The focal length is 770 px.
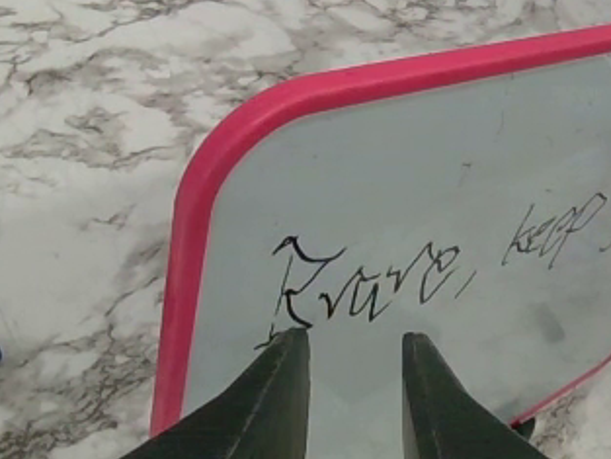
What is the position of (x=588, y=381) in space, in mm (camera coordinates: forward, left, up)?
(507, -195, -105)

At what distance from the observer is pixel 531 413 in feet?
1.479

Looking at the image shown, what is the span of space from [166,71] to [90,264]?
14.6 cm

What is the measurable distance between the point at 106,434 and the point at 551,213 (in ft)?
0.800

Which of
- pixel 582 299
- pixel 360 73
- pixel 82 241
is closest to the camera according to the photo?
pixel 360 73

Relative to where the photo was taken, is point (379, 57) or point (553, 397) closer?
point (553, 397)

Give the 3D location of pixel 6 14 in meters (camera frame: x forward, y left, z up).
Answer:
(0.475, 0.175, 0.127)

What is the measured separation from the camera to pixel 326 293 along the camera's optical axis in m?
0.200

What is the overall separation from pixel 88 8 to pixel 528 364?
1.136ft

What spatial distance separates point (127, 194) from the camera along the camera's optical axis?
1.469ft

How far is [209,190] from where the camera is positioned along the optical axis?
0.148 m

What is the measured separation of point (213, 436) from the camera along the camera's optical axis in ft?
0.311

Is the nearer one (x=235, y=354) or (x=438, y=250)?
(x=235, y=354)

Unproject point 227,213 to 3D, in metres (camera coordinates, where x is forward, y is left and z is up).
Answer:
(0.155, 0.015, 0.003)

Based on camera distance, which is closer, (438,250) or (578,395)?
(438,250)

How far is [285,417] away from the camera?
116 millimetres

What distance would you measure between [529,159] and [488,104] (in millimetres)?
40

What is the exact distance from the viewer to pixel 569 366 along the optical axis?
0.428 meters

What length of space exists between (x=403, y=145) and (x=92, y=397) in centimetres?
26.7

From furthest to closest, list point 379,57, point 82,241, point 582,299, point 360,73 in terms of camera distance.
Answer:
point 379,57 → point 82,241 → point 582,299 → point 360,73

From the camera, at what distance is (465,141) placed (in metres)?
0.188

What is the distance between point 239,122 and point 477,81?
6.0 cm

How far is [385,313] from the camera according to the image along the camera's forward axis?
23.0 centimetres
